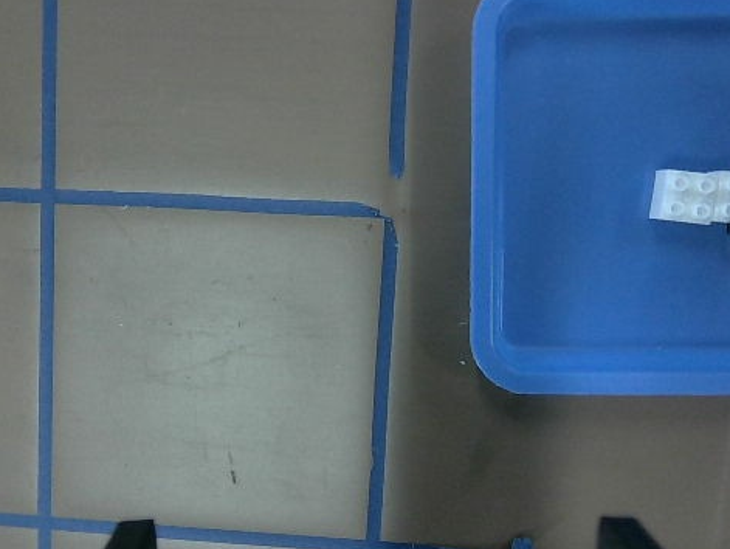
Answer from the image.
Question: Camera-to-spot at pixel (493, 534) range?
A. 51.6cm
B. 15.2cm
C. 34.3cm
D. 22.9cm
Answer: A. 51.6cm

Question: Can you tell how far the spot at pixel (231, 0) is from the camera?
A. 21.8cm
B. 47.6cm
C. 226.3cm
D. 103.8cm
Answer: B. 47.6cm

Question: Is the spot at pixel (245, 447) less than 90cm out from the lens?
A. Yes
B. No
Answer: A. Yes

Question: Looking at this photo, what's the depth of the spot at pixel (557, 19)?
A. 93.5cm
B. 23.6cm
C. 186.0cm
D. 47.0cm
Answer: D. 47.0cm

